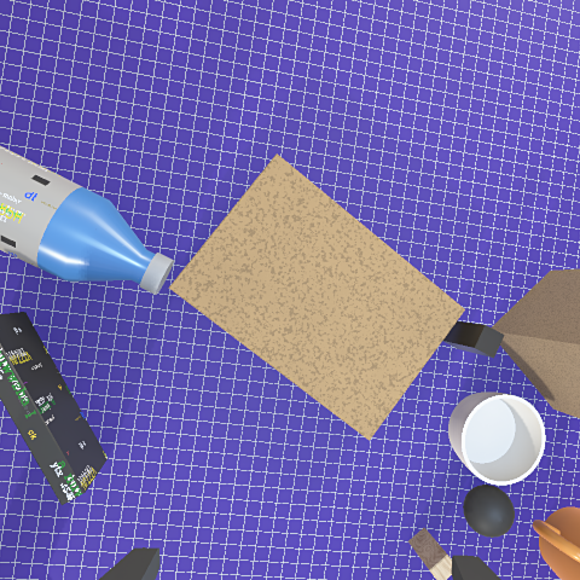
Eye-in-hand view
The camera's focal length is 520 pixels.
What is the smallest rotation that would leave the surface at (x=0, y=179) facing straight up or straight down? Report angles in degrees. 21
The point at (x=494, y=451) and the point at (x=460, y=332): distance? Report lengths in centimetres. 12.4
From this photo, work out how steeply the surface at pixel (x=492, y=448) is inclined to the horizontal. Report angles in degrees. 0
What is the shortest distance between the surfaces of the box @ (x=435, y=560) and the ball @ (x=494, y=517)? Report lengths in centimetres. 3.1
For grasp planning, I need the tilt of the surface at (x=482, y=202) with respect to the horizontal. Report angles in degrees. 0
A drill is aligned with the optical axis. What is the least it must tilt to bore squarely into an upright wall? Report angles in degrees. 82
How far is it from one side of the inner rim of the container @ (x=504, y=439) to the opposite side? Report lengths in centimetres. 7.1
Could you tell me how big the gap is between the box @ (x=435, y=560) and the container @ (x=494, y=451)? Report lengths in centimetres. 6.5
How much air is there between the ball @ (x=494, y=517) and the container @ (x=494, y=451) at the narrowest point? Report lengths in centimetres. 0.8
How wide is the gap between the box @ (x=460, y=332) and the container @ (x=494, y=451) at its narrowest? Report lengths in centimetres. 3.9
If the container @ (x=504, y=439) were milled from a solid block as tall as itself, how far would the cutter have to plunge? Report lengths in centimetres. 3.4
